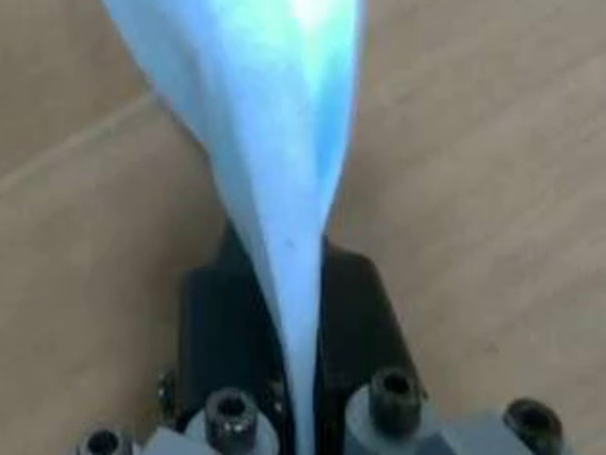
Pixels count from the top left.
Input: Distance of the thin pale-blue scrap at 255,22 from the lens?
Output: The depth is 12.1 cm.
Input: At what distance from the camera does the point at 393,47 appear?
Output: 15.9 cm or so.
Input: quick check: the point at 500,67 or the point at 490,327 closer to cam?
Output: That's the point at 490,327.
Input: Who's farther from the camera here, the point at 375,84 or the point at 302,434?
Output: It would be the point at 375,84.
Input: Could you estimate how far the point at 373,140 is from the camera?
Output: Approximately 15.1 cm.
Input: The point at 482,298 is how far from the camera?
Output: Estimated at 13.9 cm.
